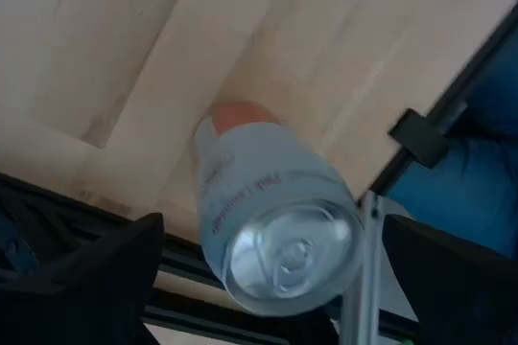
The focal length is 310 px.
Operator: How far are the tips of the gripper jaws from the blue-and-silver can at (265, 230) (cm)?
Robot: roughly 0.6 cm
